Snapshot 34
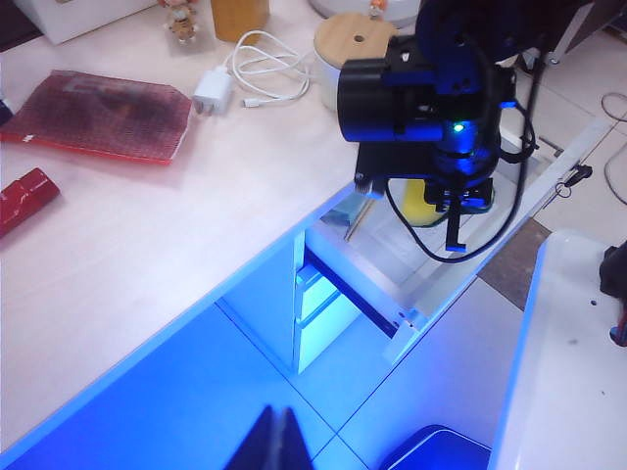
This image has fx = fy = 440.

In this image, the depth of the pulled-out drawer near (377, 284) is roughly 545 mm.
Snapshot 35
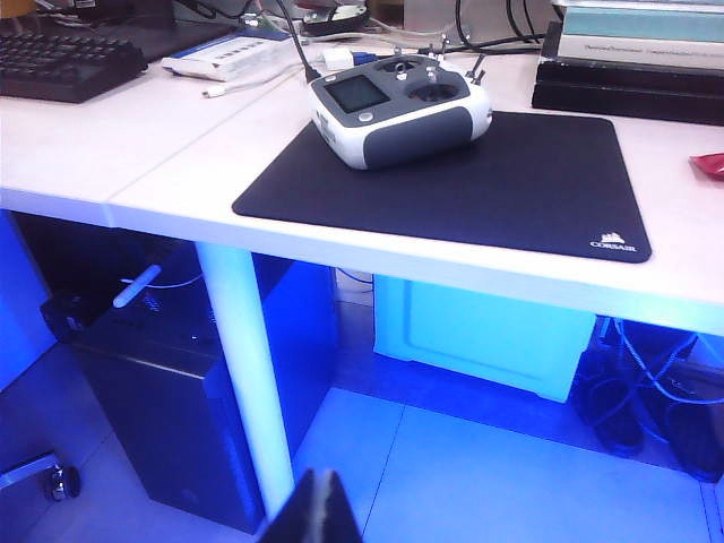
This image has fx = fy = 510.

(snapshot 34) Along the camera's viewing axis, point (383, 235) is 660 mm out.
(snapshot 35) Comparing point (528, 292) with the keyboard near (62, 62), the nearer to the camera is point (528, 292).
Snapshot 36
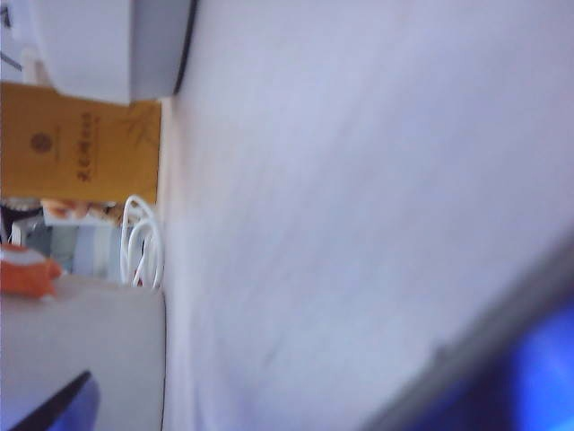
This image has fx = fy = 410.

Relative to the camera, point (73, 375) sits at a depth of 163 mm.
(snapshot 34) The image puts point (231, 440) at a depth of 1085 mm.
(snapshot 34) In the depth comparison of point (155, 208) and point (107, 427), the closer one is point (155, 208).
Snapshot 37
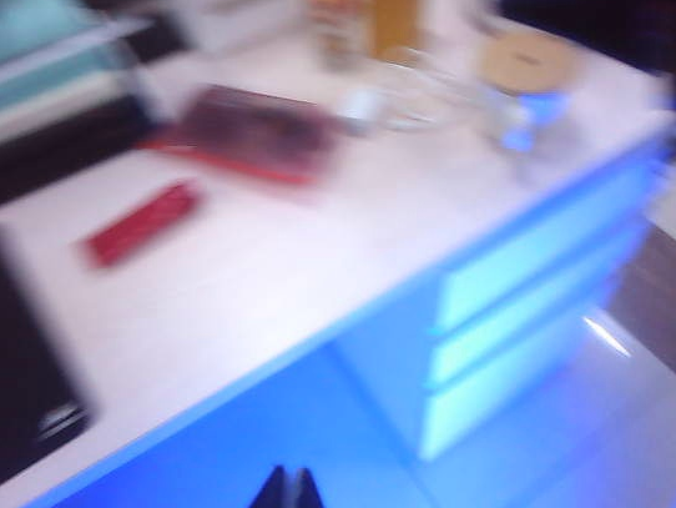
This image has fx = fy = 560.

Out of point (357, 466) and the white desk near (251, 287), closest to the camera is the white desk near (251, 287).
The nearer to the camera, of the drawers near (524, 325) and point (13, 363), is point (13, 363).
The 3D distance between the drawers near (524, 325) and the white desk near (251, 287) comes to 521 mm.
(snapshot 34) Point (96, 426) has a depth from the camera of 1076 mm.
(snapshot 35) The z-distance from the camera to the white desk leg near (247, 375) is 670 mm.
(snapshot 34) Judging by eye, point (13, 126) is 490 mm from the camera.
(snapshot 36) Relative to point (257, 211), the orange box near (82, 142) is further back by 244 mm.
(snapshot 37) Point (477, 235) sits 555 mm from the camera.
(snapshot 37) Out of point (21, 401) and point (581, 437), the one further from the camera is point (581, 437).
